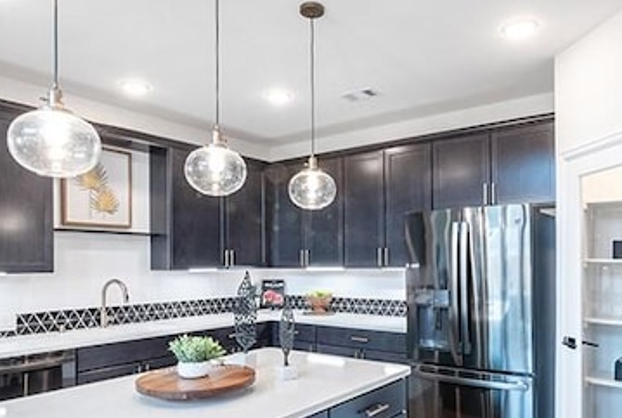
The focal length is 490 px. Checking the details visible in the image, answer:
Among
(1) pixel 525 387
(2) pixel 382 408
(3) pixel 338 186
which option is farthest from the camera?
(3) pixel 338 186

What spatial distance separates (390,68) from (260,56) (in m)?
0.87

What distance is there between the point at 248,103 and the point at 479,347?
2.63 metres

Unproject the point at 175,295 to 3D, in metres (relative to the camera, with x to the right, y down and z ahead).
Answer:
(-1.25, 0.83, 4.65)

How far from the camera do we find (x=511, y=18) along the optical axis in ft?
8.81

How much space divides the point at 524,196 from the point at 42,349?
3427 mm

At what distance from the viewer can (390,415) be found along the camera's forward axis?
2203 mm

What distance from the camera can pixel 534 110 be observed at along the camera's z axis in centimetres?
385

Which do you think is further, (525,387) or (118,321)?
(118,321)

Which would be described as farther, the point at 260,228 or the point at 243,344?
the point at 260,228

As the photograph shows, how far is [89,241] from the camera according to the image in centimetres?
410

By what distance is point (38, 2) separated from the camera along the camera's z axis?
267cm

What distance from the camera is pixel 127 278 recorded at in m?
4.31

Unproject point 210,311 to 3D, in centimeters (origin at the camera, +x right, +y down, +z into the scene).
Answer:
(-99, 104, 492)

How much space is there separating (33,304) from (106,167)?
120cm

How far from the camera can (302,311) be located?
5054 mm

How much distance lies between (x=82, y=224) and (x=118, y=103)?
3.39 ft

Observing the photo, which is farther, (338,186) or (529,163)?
(338,186)

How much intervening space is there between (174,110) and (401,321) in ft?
8.76

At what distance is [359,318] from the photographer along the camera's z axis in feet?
14.7

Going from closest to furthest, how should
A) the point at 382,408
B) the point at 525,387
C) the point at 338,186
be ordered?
the point at 382,408, the point at 525,387, the point at 338,186

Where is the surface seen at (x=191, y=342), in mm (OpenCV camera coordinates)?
(-493, 565, 2041)

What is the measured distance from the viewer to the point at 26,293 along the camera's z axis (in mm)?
3704
